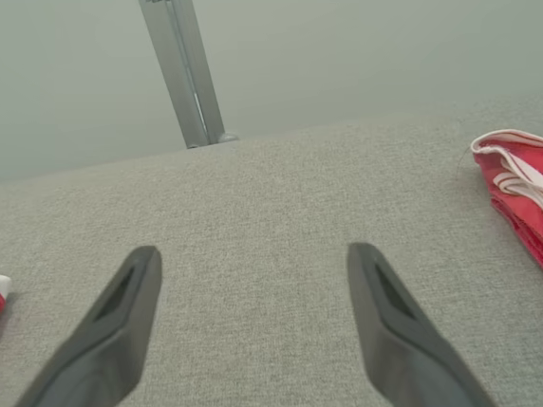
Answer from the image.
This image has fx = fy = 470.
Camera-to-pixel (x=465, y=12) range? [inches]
It's roughly 23.1in from the lens.

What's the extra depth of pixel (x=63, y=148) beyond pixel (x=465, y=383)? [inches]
23.7in more distance.

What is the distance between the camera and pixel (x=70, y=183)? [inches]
16.9in, roughly.

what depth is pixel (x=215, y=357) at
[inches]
Pixel (x=215, y=357) sits about 9.1in away.

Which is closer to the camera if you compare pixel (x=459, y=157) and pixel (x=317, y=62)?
Going with pixel (x=459, y=157).

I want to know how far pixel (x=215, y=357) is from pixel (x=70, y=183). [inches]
It comes to 10.7in.

